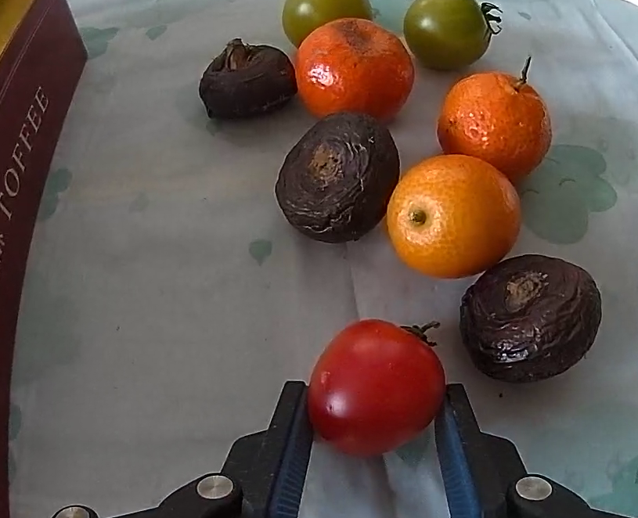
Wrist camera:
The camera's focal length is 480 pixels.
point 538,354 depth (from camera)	109 mm.
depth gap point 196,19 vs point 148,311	70 mm.
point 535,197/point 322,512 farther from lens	Point 535,197.
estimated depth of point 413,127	175 mm.
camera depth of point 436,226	119 mm.
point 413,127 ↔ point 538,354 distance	101 mm.
